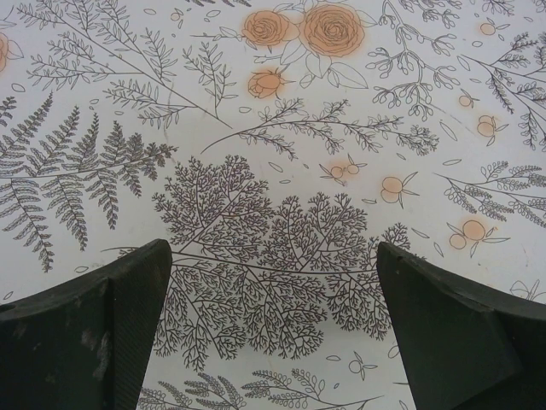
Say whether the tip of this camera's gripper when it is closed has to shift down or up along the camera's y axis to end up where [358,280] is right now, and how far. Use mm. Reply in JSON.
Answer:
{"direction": "down", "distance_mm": 19}

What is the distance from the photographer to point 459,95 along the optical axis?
0.195 meters

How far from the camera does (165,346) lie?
16.0 centimetres

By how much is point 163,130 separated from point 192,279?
3.35 inches

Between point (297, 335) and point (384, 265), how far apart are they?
5.5cm

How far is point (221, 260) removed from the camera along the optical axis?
170 mm

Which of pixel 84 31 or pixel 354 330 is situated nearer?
pixel 354 330

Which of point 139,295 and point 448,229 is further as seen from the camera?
point 448,229

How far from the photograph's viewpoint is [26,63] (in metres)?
0.199

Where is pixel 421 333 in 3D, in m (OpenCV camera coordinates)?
(0.049, 0.041, 0.107)

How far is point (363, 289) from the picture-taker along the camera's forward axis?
6.56 inches

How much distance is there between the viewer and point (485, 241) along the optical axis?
17.3 centimetres

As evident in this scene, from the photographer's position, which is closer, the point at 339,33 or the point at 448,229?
the point at 448,229

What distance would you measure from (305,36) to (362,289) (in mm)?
153

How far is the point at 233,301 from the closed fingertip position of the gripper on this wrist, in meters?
0.038

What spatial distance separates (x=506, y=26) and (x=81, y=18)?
266 millimetres

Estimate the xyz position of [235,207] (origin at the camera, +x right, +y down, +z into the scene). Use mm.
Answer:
(-18, 1, 177)

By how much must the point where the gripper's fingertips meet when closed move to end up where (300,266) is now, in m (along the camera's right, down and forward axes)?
(0.015, 0.012, 0.020)

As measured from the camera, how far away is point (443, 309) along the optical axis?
9.5 cm

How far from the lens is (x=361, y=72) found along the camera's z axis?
0.651 feet

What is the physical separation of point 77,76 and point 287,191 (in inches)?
5.63

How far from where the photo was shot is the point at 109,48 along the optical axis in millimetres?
202

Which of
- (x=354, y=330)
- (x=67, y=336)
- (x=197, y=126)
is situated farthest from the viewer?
(x=197, y=126)

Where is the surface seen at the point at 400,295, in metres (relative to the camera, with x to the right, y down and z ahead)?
(0.049, 0.034, 0.124)

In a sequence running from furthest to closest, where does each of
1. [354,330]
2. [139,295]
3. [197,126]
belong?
[197,126], [354,330], [139,295]

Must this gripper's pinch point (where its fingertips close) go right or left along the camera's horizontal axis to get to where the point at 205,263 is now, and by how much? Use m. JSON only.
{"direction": "left", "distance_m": 0.034}

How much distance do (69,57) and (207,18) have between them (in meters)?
0.087
